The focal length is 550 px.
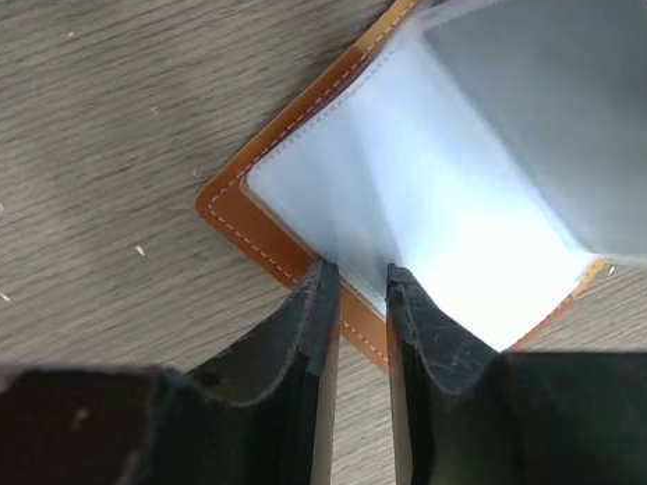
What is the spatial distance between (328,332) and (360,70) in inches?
2.53

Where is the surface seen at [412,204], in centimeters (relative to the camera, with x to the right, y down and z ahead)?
(2.4, -1.0, 14.4)

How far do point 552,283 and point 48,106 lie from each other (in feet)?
0.463

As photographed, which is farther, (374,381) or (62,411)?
(374,381)

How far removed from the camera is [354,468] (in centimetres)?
18.5

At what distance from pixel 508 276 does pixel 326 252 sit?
0.053m

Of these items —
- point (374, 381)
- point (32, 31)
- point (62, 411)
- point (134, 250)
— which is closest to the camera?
point (62, 411)

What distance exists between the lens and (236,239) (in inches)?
5.72

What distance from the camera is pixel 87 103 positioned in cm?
13.0

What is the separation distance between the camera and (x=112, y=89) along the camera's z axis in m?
0.130

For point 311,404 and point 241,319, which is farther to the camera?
point 241,319

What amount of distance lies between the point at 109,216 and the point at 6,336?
0.138ft

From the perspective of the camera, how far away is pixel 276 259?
14.8 cm

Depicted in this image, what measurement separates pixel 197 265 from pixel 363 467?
9.0cm

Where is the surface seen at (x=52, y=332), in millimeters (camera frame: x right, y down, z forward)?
(-70, 23, 150)

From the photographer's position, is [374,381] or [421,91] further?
[374,381]

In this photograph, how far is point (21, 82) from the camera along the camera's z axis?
0.127 m

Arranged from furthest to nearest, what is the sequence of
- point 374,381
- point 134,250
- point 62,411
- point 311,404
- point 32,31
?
point 374,381, point 134,250, point 32,31, point 311,404, point 62,411

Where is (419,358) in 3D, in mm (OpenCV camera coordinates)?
(14, 17, 83)

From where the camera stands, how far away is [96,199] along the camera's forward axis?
13.9cm

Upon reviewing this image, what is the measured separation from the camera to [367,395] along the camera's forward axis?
0.572 ft

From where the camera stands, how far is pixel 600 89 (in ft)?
0.340
